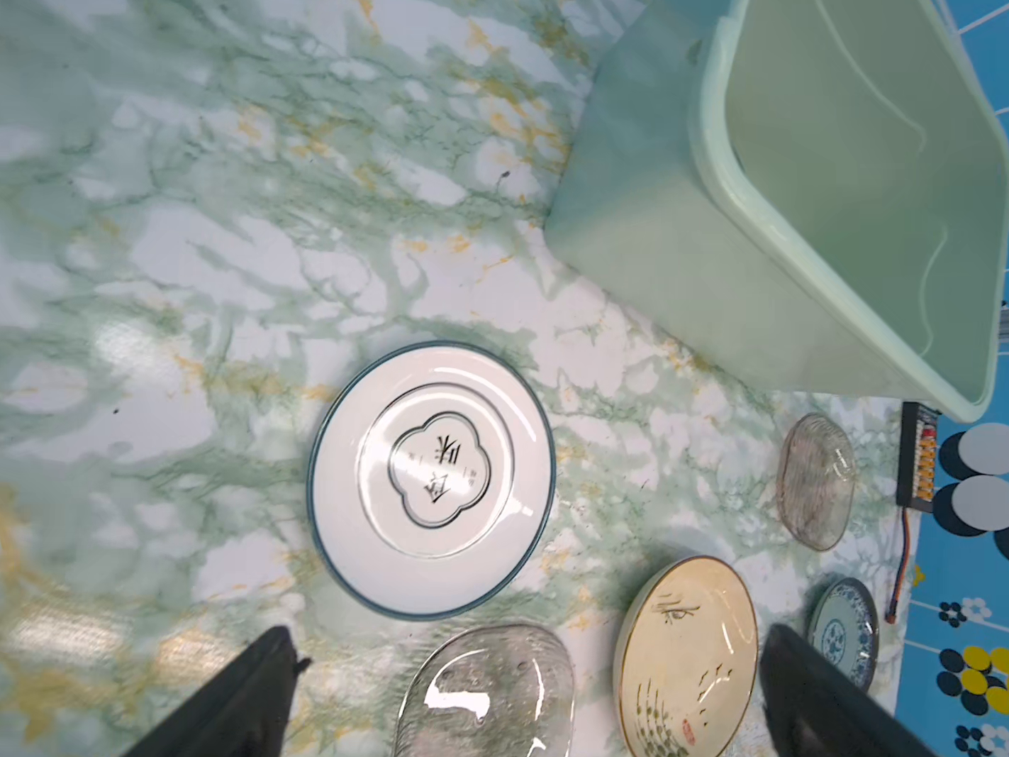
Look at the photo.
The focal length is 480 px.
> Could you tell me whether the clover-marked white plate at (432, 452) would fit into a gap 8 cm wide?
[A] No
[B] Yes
A
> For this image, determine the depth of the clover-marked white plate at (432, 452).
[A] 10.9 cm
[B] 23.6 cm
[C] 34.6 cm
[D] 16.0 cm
C
